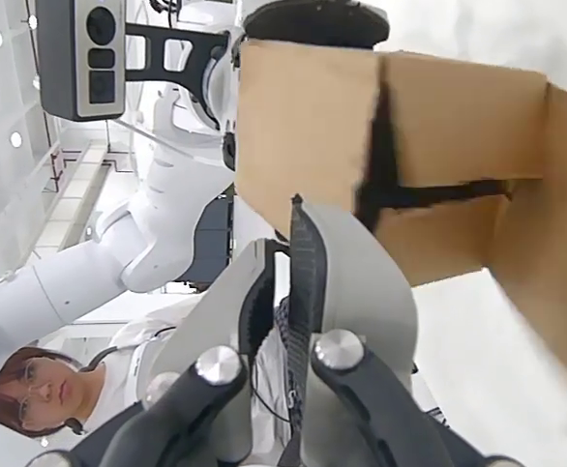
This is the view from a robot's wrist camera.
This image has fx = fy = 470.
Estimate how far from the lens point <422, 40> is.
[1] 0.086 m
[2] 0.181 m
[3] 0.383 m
3
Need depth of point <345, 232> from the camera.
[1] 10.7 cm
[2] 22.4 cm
1
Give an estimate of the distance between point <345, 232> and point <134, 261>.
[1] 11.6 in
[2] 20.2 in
2
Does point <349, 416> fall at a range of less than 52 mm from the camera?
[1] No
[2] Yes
1
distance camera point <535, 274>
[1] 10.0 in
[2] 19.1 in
1
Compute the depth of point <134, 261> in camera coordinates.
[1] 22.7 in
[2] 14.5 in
1
